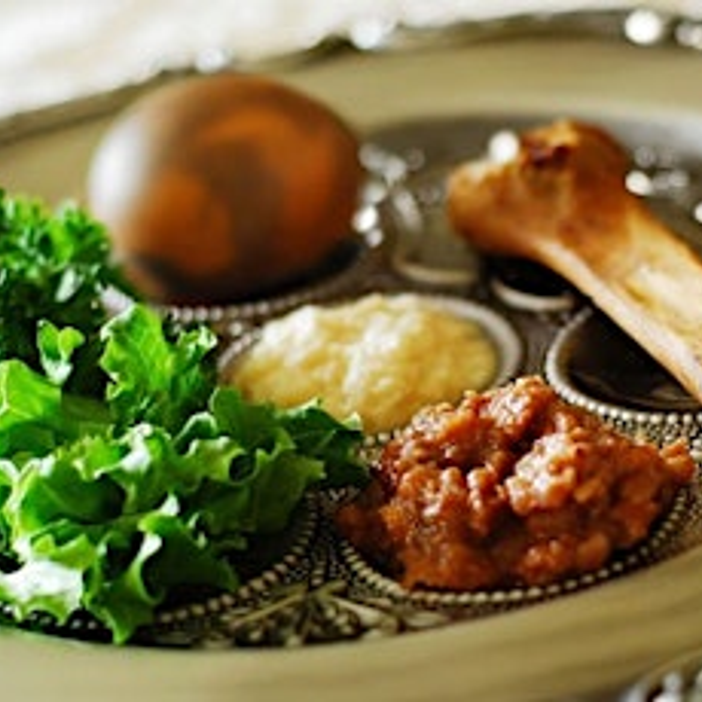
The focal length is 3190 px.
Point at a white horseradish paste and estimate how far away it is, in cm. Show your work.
Location: (367, 358)
Opposite edges: (230, 367), (495, 355)
Span in the image = sqrt((495 - 230)^2 + (367 - 355)^2) = 265 px
True span ≈ 5.4 cm
Depth = focal length * true span / span in the image = 3190 * 5.4 / 265 = 65.0 cm
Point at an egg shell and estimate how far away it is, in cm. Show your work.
Location: (224, 190)
Opposite edges: (90, 202), (361, 175)
Span in the image = sqrt((361 - 90)^2 + (202 - 175)^2) = 272 px
True span ≈ 5.9 cm
Depth = focal length * true span / span in the image = 3190 * 5.9 / 272 = 69.2 cm
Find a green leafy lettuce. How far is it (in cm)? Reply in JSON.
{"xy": [126, 477], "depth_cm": 56.3}
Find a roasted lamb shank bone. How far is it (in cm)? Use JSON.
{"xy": [660, 288], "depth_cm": 63.5}
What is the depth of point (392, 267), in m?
0.701
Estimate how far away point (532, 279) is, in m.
0.679
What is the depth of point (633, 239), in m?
0.653
